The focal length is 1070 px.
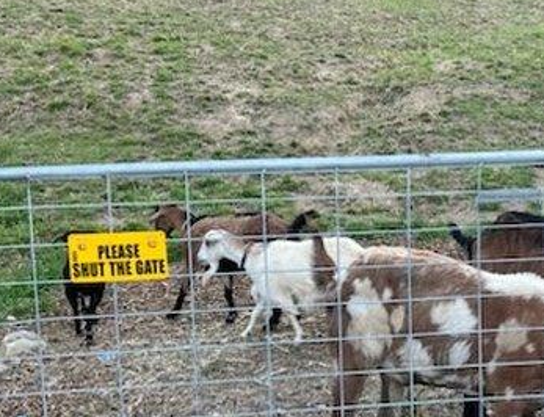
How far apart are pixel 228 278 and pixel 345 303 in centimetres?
383

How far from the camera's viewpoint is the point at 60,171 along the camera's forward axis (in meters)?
3.38

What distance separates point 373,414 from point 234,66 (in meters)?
9.02

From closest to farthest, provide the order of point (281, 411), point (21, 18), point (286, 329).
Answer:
point (281, 411), point (286, 329), point (21, 18)

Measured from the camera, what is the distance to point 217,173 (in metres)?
3.55

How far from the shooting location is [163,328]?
7324mm

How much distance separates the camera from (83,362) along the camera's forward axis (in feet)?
21.3

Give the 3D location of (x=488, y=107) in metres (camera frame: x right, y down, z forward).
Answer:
(2.57, -1.21, 12.64)

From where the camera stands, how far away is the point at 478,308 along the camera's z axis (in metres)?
3.93

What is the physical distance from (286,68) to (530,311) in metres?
10.2

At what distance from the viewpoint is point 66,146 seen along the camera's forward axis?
1155 cm

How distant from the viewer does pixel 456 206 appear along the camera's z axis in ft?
32.3

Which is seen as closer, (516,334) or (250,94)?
(516,334)

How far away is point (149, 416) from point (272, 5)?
12.0 meters

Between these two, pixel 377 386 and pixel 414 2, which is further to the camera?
pixel 414 2

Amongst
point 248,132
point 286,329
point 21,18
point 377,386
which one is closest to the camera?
point 377,386

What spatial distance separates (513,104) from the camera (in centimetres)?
1278

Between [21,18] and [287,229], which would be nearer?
[287,229]

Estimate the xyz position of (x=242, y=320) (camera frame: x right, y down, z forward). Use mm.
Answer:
(-213, 809, 7726)

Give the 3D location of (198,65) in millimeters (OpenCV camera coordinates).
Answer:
(-920, -1814, 13915)

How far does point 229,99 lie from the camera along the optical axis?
12823 mm

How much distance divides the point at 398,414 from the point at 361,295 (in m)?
0.78

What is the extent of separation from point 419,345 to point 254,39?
37.2 feet
